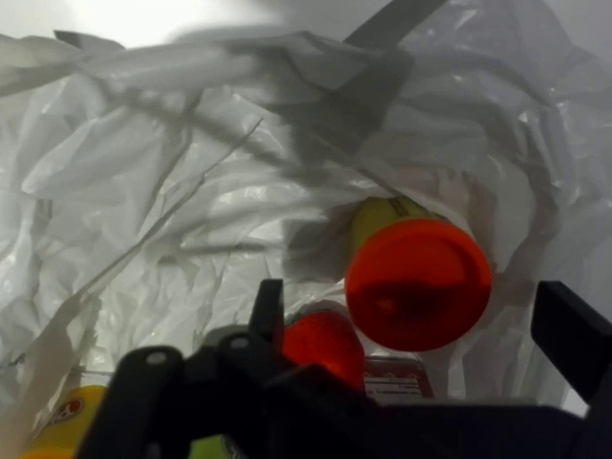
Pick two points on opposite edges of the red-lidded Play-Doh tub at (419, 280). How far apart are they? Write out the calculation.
Physical span ~ 5.1 cm
Edges: (347, 268), (491, 284)
Span in pixels = sqrt((491 - 347)**2 + (284 - 268)**2) = 145 px
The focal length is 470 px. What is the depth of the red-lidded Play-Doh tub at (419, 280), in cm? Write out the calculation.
Distance = focal length * physical span / span in pixels = 470 * 5.1 / 145 = 16.5 cm
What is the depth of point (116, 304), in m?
0.211
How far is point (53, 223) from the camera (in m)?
0.164
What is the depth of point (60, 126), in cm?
14.5
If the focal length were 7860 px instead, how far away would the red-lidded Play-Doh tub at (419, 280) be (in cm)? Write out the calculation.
Distance = focal length * physical span / span in pixels = 7860 * 5.1 / 145 = 276.5 cm
